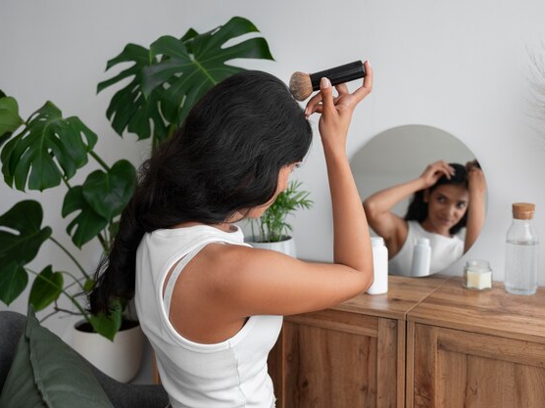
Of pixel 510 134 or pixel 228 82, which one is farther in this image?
pixel 510 134

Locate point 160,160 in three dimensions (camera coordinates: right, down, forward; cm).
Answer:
(-22, -8, 114)

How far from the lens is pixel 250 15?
6.90 feet

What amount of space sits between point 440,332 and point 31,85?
223 centimetres

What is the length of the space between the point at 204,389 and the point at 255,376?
0.11 m

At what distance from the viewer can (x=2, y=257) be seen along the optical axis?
84.4 inches

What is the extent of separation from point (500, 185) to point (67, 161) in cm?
127

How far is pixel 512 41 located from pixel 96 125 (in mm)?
1698

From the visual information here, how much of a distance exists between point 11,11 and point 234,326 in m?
2.38

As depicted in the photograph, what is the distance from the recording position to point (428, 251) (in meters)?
1.83

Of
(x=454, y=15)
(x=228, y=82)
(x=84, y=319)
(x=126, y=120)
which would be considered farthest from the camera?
(x=84, y=319)

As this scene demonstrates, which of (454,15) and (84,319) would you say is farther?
(84,319)

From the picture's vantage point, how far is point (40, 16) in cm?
271

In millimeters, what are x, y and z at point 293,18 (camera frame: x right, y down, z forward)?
(73, -642, 2016)

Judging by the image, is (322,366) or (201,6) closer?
(322,366)

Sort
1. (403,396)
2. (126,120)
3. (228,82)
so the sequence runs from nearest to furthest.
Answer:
(228,82) → (403,396) → (126,120)

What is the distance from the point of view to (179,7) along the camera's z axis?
89.0 inches

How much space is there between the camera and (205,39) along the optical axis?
1886mm

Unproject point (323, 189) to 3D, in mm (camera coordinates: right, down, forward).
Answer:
(180, -51, 2043)

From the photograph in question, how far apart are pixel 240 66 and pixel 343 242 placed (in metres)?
1.15

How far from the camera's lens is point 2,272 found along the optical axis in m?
2.08

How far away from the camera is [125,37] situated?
2.43 m

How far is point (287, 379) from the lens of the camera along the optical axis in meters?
1.68
